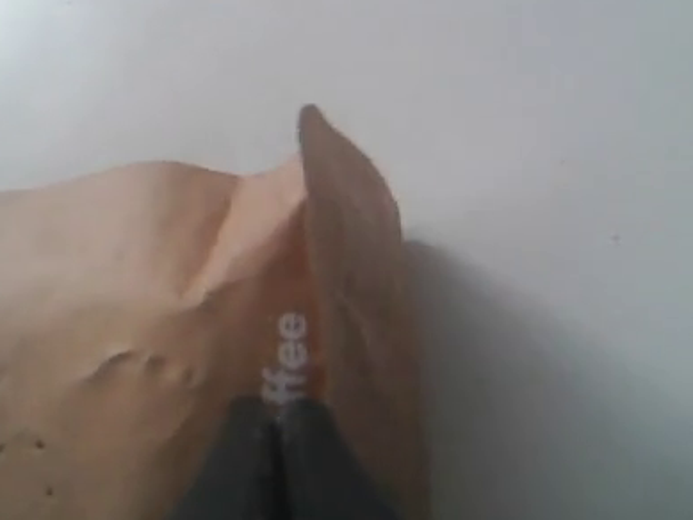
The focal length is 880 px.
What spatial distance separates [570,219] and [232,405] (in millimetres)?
91

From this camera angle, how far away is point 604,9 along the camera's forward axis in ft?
0.631

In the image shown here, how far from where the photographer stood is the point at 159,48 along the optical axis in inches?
8.97

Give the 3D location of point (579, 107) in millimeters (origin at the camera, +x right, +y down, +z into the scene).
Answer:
(48, -32, 187)

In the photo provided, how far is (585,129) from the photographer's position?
18.5cm

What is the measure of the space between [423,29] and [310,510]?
0.142 meters

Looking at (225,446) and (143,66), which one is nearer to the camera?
(225,446)

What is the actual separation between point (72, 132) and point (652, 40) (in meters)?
0.142

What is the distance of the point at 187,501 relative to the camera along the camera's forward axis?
91 millimetres

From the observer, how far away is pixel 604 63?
0.189 m

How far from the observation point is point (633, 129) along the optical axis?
18.2 centimetres

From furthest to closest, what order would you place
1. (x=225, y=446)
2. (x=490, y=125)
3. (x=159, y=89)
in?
1. (x=159, y=89)
2. (x=490, y=125)
3. (x=225, y=446)

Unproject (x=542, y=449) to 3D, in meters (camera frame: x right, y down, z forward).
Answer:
(0.036, 0.035, 0.168)

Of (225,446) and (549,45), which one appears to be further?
(549,45)

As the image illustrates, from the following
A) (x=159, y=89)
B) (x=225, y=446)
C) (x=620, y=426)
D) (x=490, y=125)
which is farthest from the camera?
(x=159, y=89)

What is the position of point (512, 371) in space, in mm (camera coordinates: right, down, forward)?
(32, 21, 174)

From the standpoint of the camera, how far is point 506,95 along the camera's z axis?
0.193 metres

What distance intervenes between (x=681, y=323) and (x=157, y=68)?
0.456ft

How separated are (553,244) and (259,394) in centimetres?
8.1

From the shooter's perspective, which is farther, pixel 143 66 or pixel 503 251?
pixel 143 66

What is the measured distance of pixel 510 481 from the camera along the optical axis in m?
0.167

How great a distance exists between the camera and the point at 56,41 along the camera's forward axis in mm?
240
